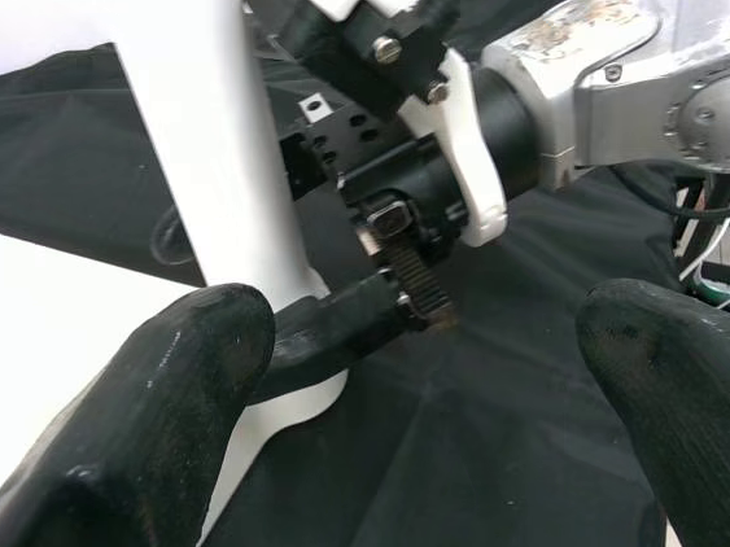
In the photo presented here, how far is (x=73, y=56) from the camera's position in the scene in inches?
21.21

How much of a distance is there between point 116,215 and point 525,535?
1.006ft

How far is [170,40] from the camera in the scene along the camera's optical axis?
147mm

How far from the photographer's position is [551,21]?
7.38 inches

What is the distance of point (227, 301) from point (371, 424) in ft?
0.542

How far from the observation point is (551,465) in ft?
0.686

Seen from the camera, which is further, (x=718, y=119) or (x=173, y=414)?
(x=718, y=119)

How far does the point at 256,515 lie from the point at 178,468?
16.6 cm

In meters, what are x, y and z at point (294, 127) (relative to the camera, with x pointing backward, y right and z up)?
(-0.202, -0.027, 0.056)

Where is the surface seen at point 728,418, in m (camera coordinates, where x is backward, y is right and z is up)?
(-0.062, 0.044, -0.017)

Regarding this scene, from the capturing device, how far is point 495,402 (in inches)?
9.22

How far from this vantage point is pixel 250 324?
0.092 m

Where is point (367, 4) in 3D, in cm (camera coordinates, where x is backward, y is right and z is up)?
(-12.5, 0.1, 6.4)

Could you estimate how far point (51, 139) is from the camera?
43.4cm

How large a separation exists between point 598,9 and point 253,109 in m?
0.125

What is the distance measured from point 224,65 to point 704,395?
0.144 m

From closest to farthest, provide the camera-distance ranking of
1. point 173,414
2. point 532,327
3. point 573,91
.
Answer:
point 173,414 < point 573,91 < point 532,327

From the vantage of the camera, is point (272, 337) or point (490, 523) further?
point (490, 523)

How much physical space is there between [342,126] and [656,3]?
116mm

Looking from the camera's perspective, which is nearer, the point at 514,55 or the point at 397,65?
the point at 397,65

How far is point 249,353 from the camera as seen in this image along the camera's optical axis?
0.092m

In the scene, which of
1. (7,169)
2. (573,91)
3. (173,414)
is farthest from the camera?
(7,169)

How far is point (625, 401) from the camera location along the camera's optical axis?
0.088 meters
